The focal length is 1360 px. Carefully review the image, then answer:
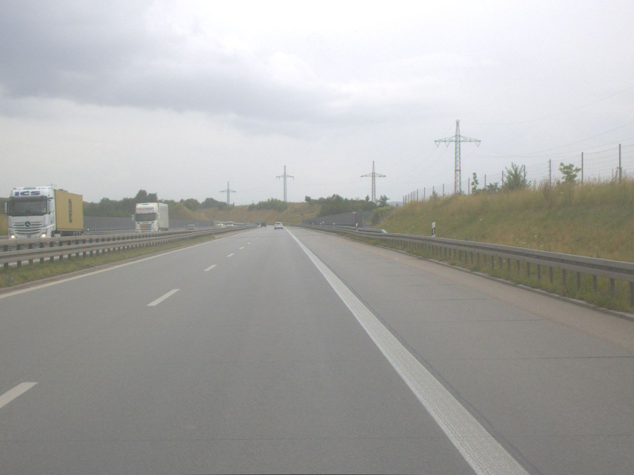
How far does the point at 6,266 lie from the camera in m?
37.6

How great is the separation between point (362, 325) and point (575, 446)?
1031 cm

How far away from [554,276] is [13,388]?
848 inches

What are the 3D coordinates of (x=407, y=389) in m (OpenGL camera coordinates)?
(0.82, -1.37, -12.33)

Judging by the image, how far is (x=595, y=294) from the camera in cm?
2540

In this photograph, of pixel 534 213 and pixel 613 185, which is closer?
pixel 613 185

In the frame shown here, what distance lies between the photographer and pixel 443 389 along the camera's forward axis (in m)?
12.3

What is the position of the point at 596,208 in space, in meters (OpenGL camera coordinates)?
(8.21, 0.85, -40.05)

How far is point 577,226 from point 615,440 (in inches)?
1183

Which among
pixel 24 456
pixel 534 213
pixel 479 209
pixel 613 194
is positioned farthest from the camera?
pixel 479 209

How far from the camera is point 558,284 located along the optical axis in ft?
93.8

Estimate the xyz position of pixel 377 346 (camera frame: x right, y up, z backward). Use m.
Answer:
(0.72, -1.31, -16.41)

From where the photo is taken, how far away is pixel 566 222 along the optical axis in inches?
1618

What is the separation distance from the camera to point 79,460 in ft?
28.4

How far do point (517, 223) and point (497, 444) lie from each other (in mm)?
40203

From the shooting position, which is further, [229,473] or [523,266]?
[523,266]

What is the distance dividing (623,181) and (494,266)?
4.66 meters

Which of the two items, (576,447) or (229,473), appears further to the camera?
(576,447)

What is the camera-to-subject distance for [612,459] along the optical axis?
346 inches

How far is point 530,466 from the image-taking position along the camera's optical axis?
8146 mm

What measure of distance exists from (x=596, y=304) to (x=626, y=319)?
8.52 ft

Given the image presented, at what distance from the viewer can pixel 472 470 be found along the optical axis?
8363 millimetres

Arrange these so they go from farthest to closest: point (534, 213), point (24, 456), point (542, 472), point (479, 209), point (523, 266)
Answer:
point (479, 209) → point (534, 213) → point (523, 266) → point (24, 456) → point (542, 472)
